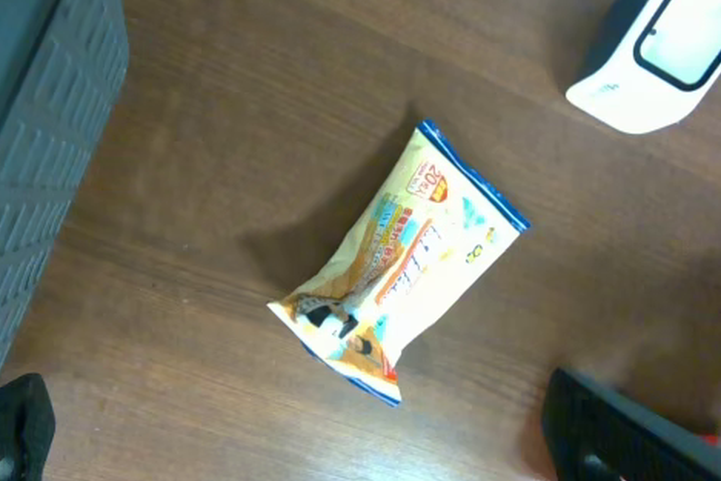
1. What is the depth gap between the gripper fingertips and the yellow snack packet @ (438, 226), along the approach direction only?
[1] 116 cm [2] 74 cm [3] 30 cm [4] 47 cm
[3] 30 cm
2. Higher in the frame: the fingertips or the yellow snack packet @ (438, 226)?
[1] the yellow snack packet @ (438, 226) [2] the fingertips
[1] the yellow snack packet @ (438, 226)
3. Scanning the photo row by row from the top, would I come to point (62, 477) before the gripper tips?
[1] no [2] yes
[1] no
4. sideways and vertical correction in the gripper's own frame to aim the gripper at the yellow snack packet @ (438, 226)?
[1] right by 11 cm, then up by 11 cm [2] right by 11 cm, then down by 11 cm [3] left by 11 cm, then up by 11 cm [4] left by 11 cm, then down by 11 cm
[2] right by 11 cm, then down by 11 cm
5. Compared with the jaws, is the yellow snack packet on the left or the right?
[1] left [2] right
[2] right
